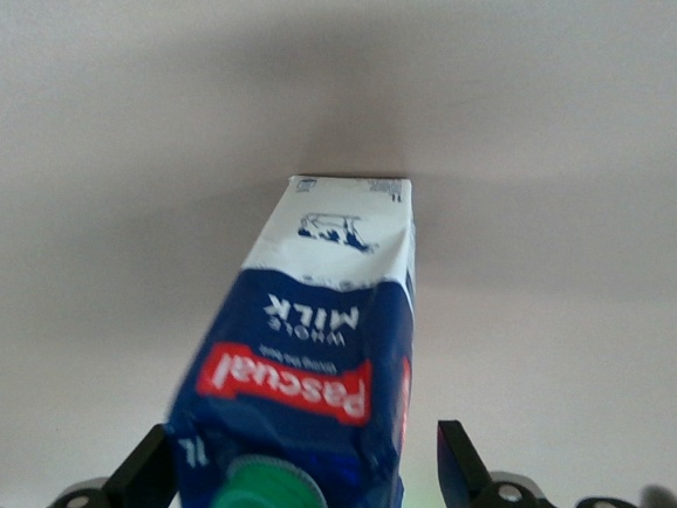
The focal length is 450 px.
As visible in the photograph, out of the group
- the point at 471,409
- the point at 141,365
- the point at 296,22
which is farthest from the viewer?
the point at 141,365

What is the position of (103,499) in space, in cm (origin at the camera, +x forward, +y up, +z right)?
(10.6, -5.9, -5.6)

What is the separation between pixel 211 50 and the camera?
0.832 feet

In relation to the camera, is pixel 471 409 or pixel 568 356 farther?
pixel 471 409

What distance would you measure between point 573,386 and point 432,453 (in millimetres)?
139

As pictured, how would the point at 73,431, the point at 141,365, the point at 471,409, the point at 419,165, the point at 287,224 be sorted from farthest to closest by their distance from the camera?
the point at 73,431 → the point at 141,365 → the point at 471,409 → the point at 419,165 → the point at 287,224

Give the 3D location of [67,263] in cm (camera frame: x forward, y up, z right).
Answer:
(34.9, -0.8, -21.0)

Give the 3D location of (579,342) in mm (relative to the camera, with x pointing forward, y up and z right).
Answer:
(320, -63, 172)

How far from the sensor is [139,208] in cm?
31.3

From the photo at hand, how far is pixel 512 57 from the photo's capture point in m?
0.235

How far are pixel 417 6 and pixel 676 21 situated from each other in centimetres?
12.3

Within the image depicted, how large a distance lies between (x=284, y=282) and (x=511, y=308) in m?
0.203

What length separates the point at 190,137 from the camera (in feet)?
0.923

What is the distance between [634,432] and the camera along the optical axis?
1.175 ft

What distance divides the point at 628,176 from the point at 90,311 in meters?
0.398

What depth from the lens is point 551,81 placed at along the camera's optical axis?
0.238 m

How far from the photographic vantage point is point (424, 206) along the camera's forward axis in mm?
284

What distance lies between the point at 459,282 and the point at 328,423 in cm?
20.8

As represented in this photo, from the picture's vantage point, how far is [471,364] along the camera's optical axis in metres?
0.345

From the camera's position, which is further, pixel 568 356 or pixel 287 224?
pixel 568 356

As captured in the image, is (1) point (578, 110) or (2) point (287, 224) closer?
(2) point (287, 224)

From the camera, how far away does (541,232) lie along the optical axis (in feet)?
0.923

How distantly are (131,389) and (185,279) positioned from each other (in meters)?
0.152
